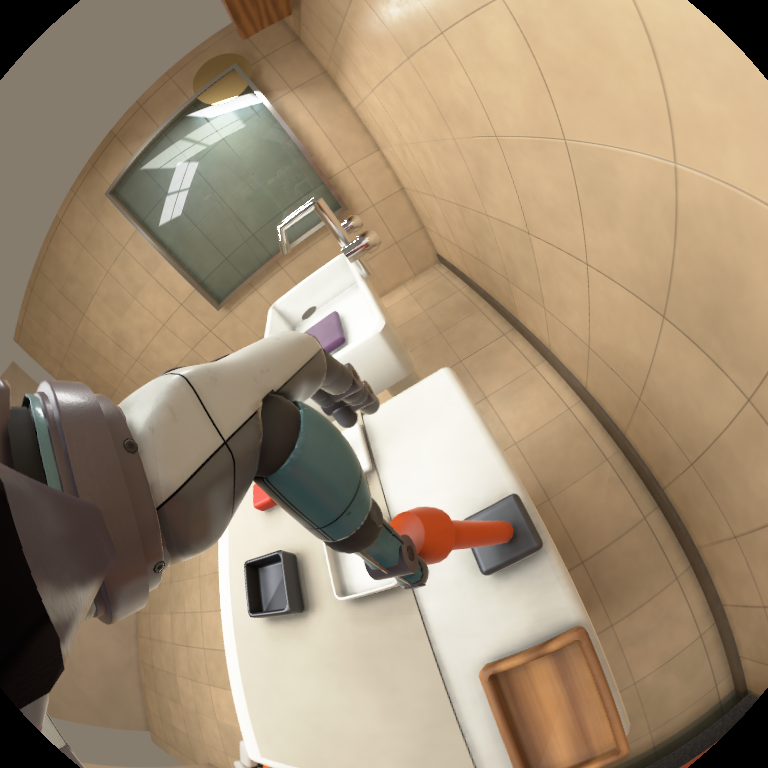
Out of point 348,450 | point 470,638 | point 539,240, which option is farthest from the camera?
point 539,240

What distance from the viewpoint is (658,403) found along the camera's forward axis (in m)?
0.592

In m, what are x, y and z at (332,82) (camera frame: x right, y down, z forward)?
(-0.339, -1.987, 1.191)

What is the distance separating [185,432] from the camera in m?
0.062

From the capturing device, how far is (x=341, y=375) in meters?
0.187

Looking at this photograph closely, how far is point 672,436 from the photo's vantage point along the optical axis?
562mm

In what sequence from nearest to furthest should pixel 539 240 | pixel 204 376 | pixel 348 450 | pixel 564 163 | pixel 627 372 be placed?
pixel 204 376
pixel 348 450
pixel 564 163
pixel 627 372
pixel 539 240

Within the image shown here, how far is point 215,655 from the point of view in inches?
45.17

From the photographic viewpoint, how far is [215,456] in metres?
0.066

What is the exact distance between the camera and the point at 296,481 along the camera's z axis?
0.092 metres

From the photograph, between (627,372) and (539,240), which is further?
(539,240)

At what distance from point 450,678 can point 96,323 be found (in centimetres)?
321.0

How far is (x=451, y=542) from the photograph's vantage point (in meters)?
0.177

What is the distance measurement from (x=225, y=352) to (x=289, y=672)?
256.8cm

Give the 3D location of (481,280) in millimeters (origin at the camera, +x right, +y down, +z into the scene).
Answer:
(605, -642, 1687)

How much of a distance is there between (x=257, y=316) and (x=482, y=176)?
2005 millimetres

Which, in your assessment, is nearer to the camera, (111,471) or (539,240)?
(111,471)

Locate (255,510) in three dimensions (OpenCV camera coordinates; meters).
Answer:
(-0.257, 0.253, 0.515)

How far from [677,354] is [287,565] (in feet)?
2.978

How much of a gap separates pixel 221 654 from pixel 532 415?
94.70 inches

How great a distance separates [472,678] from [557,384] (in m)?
1.313

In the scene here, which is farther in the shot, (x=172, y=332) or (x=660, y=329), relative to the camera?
(x=172, y=332)

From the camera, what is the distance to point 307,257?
2052mm
